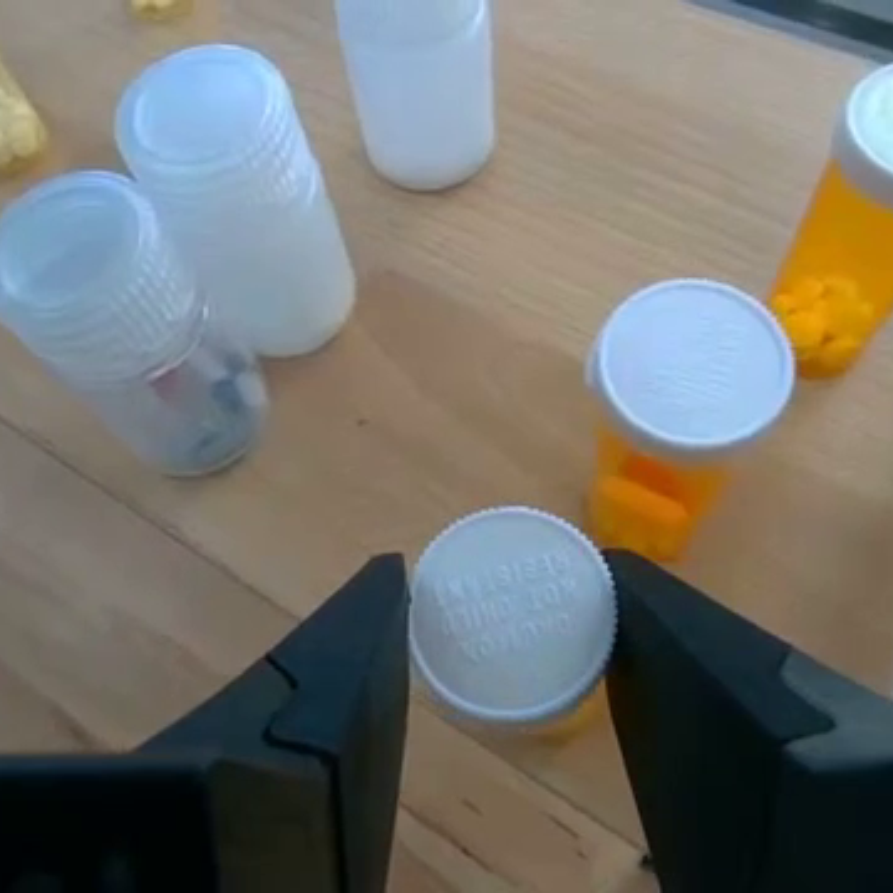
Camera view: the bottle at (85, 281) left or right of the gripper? left
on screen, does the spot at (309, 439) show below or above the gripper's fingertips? above
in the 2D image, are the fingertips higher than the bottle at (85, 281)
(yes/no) no
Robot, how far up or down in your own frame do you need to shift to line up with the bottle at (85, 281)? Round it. 4 centimetres up
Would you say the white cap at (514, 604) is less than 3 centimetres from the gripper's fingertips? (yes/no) yes
